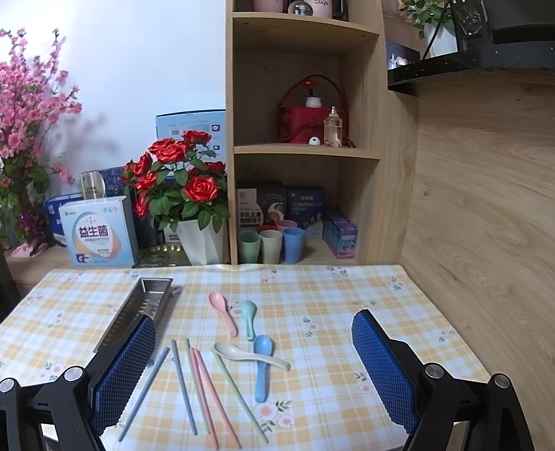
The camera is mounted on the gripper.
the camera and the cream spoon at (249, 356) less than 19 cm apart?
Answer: Nope.
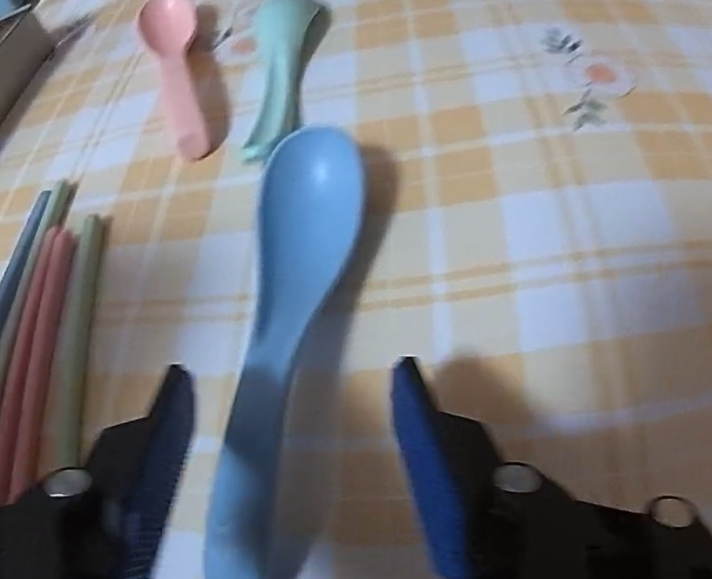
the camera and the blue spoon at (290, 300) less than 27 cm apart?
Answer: Yep.
